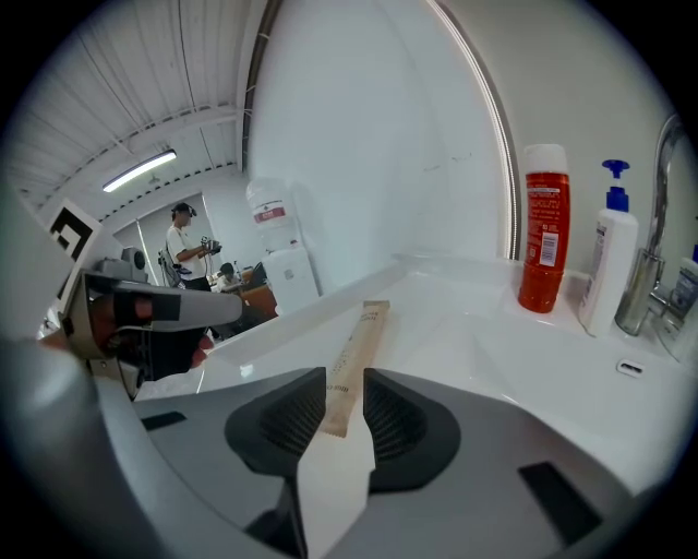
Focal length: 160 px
Prompt: In terms of distance from the camera, by what margin does point x=288, y=268 exceed point x=265, y=348, in mm?
Response: Just about 739 mm.

Prompt: Find the distance between point x=406, y=275 and the camera. Give it in mm.
Response: Around 397 mm.

Prompt: Who is nearer to the camera, point x=231, y=360 or point x=283, y=278?
Response: Point x=231, y=360 is nearer the lens.

Prompt: Looking at this photo, what's the depth of point x=325, y=269, in mm?
Response: Roughly 932 mm from the viewpoint.

Prompt: How far back from the lens is point x=336, y=281, in mm?
Response: 879 mm.

